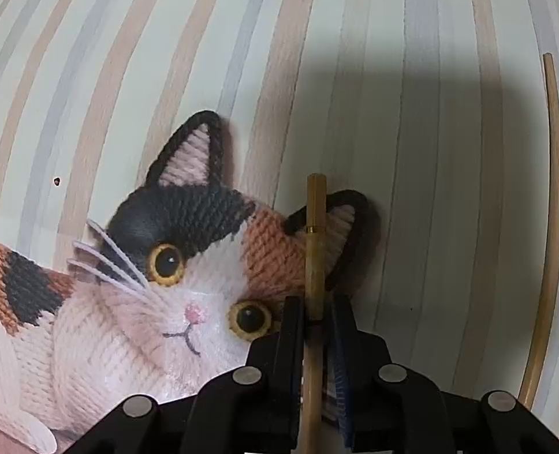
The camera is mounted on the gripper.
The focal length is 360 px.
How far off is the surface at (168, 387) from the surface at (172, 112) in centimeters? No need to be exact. 12 centimeters
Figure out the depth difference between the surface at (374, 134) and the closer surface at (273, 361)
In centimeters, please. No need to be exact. 5 centimeters
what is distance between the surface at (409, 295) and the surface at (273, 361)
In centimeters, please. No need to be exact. 7 centimeters
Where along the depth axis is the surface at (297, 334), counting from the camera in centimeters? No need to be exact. 10 centimeters
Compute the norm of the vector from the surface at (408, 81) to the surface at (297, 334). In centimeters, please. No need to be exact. 11 centimeters
